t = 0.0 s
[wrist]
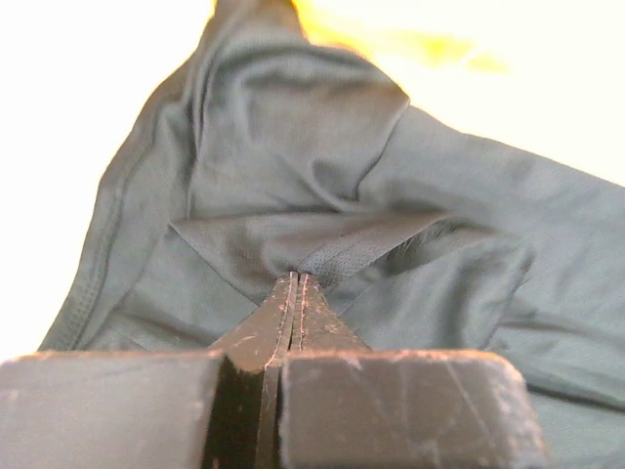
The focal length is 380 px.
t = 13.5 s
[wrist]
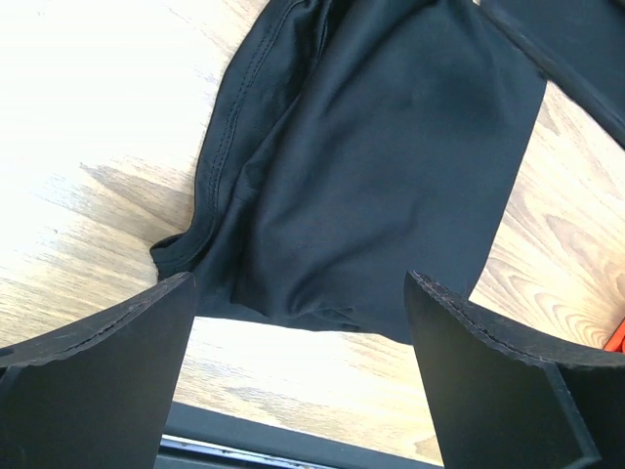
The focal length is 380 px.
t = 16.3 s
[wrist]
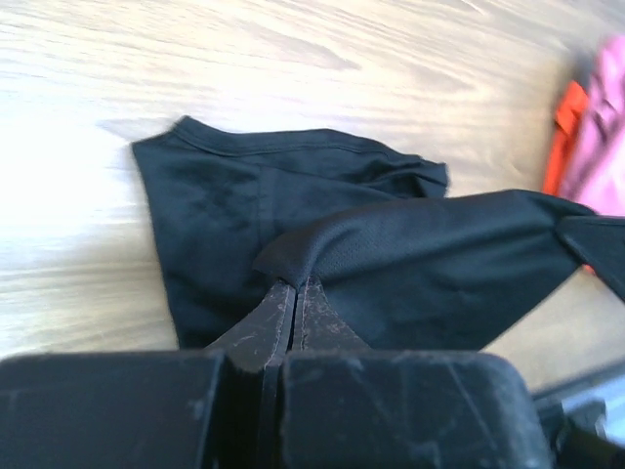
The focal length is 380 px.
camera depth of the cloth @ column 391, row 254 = 0.178 metres
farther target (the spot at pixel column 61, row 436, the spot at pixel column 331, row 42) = the spot at pixel column 331, row 42
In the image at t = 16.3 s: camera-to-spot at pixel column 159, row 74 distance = 0.226 metres
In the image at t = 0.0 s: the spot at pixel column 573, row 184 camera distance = 0.187 metres
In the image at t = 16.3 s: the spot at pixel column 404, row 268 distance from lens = 0.199 metres
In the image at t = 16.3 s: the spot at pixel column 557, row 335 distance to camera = 0.438 metres
